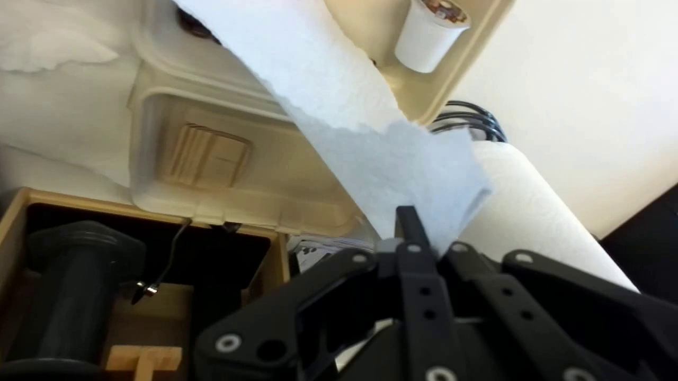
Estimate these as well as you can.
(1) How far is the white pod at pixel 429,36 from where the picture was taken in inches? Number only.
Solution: 11.6
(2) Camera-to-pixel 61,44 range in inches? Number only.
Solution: 10.9
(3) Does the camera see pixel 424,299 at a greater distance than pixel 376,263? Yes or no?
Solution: no
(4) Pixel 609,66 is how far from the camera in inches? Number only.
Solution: 15.7
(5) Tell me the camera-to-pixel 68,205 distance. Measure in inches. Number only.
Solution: 14.2
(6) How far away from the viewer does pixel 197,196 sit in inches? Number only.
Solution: 15.3
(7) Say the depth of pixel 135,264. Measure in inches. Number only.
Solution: 15.5
